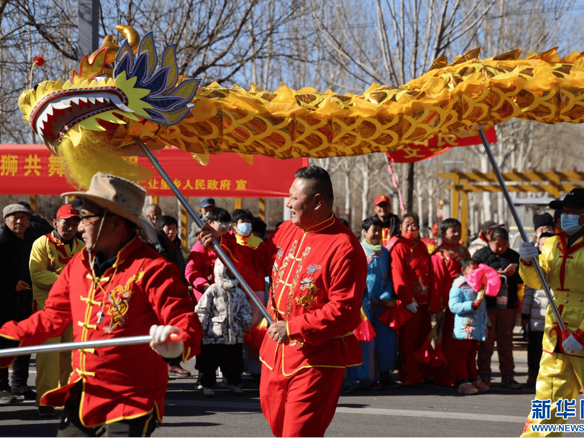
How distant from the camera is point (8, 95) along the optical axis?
12.5 metres

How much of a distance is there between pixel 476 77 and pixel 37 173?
741cm

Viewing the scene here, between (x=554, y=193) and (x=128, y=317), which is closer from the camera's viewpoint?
(x=128, y=317)

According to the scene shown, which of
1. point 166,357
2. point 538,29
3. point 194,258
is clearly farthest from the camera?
point 538,29

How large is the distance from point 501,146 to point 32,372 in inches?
962

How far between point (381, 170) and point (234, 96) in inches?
1637

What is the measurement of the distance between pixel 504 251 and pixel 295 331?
4830 mm

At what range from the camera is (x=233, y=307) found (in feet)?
22.8

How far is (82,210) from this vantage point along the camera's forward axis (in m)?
3.04

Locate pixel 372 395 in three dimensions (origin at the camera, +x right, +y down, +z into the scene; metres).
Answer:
(0.85, 1.86, 7.08)

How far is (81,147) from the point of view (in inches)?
149

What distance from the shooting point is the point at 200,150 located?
4473mm

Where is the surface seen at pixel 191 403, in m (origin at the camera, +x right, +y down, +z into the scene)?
(-0.98, 1.79, 6.52)

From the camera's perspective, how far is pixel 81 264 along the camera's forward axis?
312 cm

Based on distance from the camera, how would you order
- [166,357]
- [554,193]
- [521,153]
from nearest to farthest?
[166,357], [554,193], [521,153]

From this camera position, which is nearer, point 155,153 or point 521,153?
point 155,153

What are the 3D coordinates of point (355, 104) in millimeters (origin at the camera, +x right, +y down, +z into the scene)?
(414, -749, 4374)

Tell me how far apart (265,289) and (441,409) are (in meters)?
2.24

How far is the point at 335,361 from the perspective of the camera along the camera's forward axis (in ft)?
12.0

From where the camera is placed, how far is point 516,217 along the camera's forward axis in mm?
4608

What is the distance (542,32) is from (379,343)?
11.4 metres

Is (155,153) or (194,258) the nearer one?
(194,258)

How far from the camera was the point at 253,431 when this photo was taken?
5.51m
